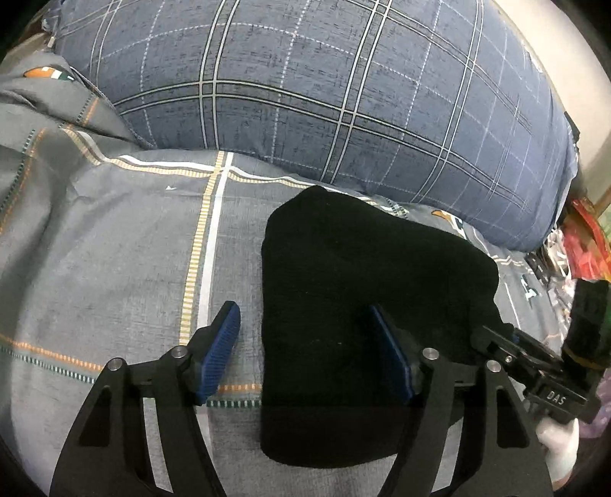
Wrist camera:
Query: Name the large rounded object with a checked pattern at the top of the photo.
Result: It looks like a plaid pillow or cushion.
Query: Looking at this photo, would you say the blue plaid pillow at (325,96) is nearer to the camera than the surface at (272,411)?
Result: nope
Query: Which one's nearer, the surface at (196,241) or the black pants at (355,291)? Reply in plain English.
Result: Closer: the black pants at (355,291)
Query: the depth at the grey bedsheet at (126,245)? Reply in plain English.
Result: Close to 5.7 inches.
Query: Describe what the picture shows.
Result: A robot gripper is positioned over a piece of folded black fabric on a grey striped sheet, with a blue plaid pillow behind it.
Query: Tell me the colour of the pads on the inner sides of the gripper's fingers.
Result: The pads are dark blue.
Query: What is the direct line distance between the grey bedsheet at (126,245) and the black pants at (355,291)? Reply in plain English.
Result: I'd say 6.5 inches.
